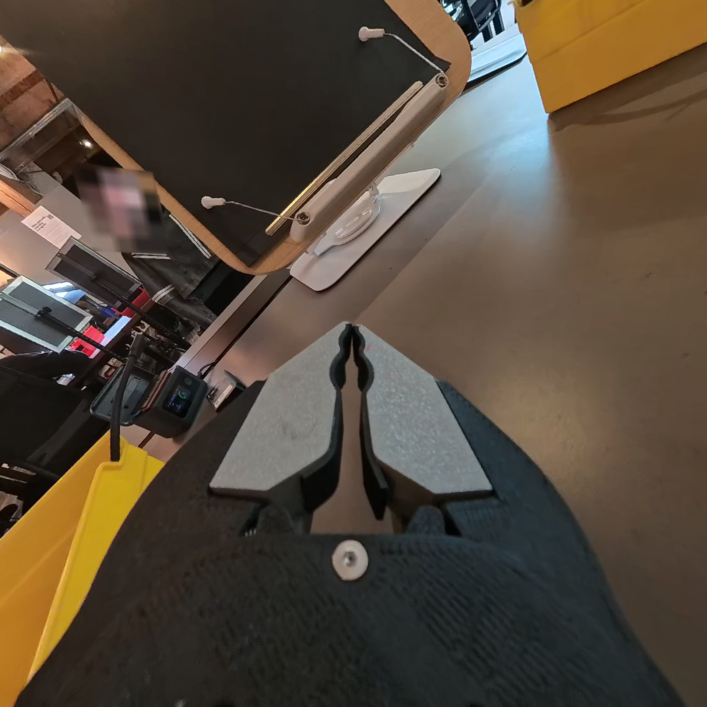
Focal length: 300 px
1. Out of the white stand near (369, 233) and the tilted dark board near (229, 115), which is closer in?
The tilted dark board
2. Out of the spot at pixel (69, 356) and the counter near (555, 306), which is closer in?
The counter near (555, 306)
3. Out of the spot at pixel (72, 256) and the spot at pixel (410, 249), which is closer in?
The spot at pixel (410, 249)
